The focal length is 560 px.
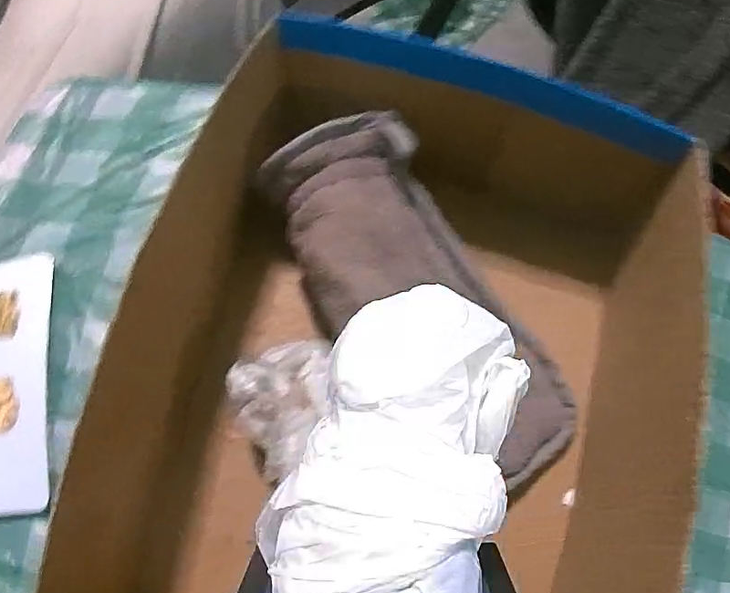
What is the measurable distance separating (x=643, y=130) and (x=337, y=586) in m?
0.263

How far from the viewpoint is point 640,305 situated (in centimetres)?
27.3

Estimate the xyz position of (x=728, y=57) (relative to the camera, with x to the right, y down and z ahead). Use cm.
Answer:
(38.4, -28.5, 47.7)

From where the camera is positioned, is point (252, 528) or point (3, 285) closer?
point (252, 528)

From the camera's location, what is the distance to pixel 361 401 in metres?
0.094

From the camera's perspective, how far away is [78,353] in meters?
0.298

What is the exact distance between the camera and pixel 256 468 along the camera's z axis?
278 mm

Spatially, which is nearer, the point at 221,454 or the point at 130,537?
the point at 130,537

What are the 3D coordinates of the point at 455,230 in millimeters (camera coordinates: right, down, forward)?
(55, -41, 338)

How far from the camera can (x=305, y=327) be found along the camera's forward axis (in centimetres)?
31.0

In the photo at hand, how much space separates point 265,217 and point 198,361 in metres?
0.099

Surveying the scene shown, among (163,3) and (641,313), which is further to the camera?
(163,3)

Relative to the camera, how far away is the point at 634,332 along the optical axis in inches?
10.68

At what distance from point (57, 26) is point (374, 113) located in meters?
0.790

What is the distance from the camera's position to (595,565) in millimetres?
226

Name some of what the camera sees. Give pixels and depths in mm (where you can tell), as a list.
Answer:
- crumpled clear bag (276, 390)
- box (651, 363): 244 mm
- phone (5, 386): 282 mm
- grey towel (368, 226): 278 mm

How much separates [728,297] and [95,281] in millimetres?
423

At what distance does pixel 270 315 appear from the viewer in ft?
1.023
